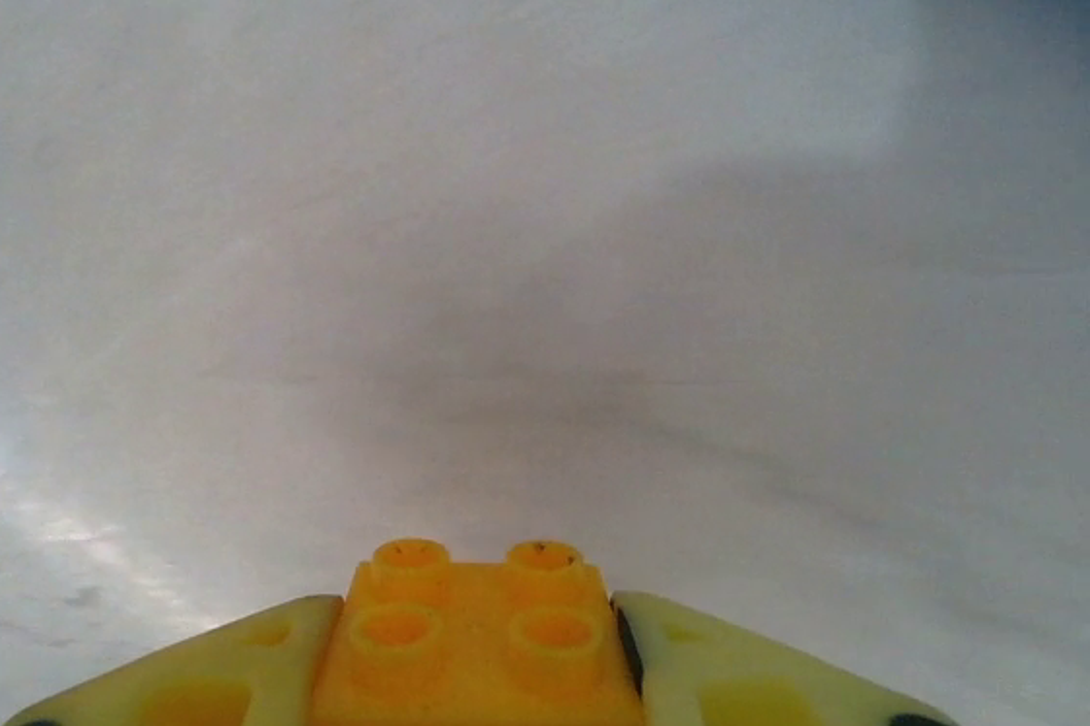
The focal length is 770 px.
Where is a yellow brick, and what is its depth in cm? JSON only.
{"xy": [473, 723], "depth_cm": 6.5}
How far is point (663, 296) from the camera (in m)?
0.123
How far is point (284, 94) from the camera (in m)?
0.119
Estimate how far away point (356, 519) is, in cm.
12.8
